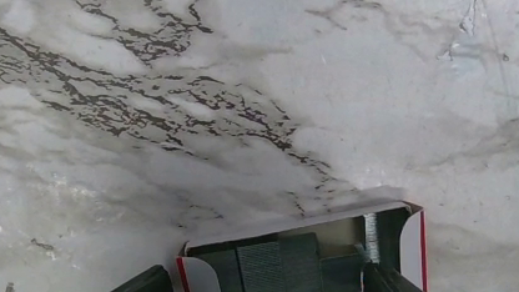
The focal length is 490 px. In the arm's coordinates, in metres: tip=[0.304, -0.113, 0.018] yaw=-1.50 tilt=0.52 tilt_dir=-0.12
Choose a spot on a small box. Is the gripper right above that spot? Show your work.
Small box: at (276, 285)
Going straight down, the gripper lands at: (266, 271)
Offset right in the picture ≈ 0.004 m
Offset up in the picture ≈ -0.005 m
Picture right, in the arm's axes = (cos(yaw), sin(yaw)) = (cos(-1.50), sin(-1.50)) = (0.071, -0.997)
Picture up, in the arm's axes = (-sin(yaw), cos(yaw)) = (0.997, 0.071)
Move = offset right · picture right + offset up · picture up = 0.004 · (0.071, -0.997) + (-0.005) · (0.997, 0.071) = (-0.005, -0.004) m
Goal = tip + move = (0.304, -0.113) + (-0.005, -0.004) = (0.299, -0.117) m
Distance to move = √((-0.005)² + (-0.004)²) = 0.006 m
Lined up (within 0.02 m)? 0.006 < 0.02, so yes
